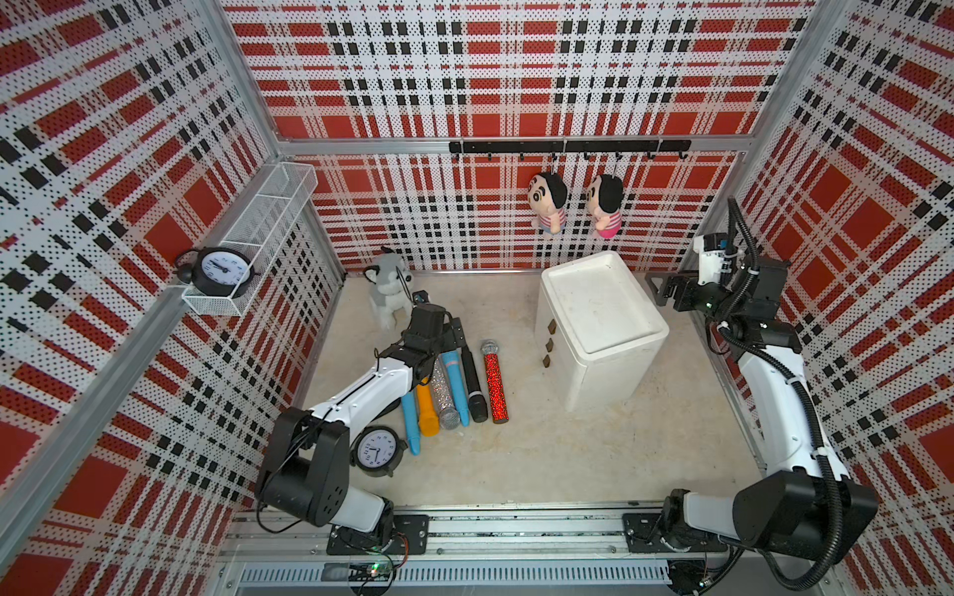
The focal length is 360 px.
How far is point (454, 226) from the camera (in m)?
1.155
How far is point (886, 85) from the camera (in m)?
0.625
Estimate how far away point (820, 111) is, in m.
0.753
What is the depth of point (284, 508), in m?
0.438
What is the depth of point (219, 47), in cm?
73.6
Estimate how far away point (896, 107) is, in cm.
61.2
